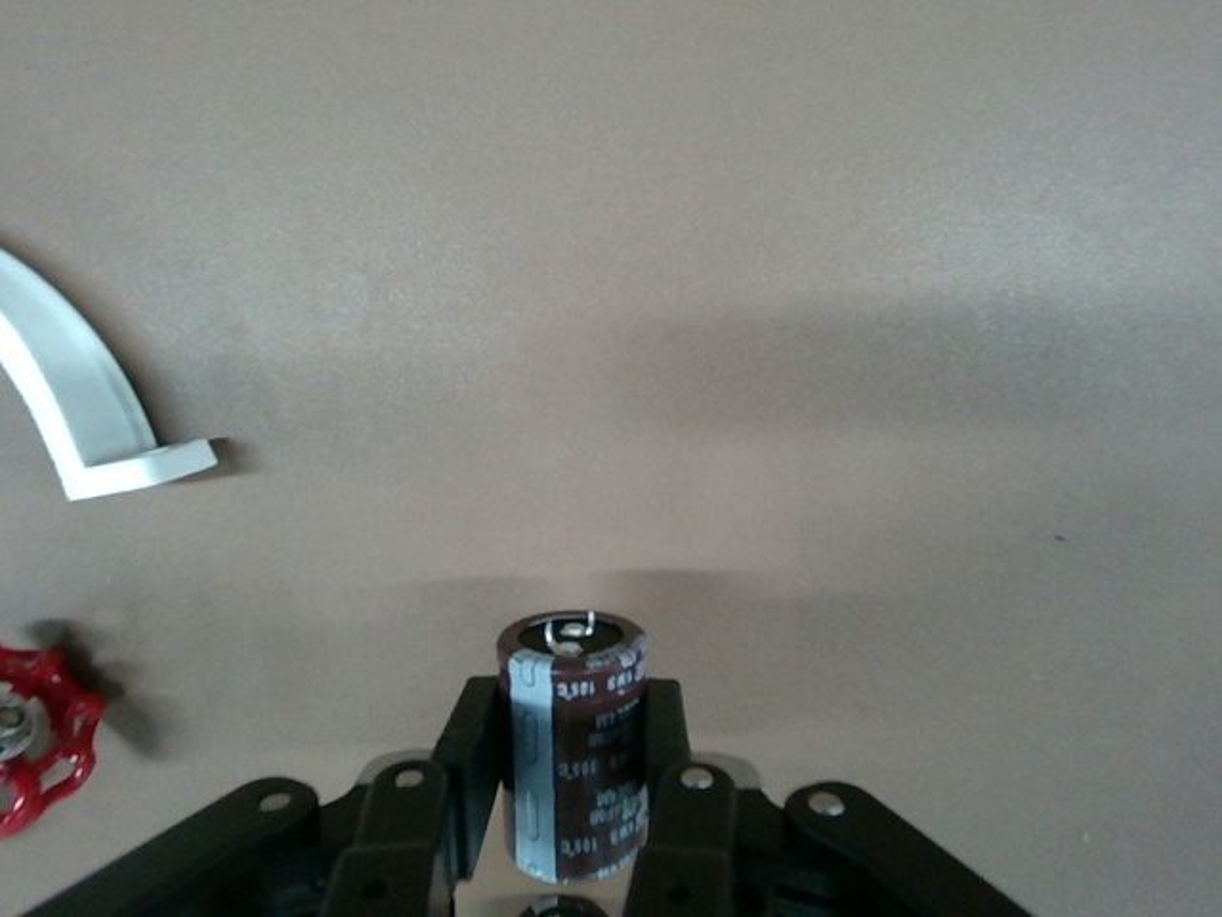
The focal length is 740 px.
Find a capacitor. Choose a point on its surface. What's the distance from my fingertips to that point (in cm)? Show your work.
Where the fingertips would meet: pixel (570, 746), depth ≈ 16.4 cm
Capacitor: pixel (573, 736), depth ≈ 14.2 cm
Forward = object depth − fingertip depth = 14.2 − 16.4 = -2.2 cm
Right of the fingertips ≈ 0.2 cm
Down from the fingertips ≈ -1.0 cm
Total distance = √(forward² + right² + down²) = √((-2.2)² + 0.2² + (-1.0)²) = 2.4 cm
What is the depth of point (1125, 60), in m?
0.17
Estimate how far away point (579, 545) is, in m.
0.20
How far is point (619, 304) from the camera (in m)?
0.19
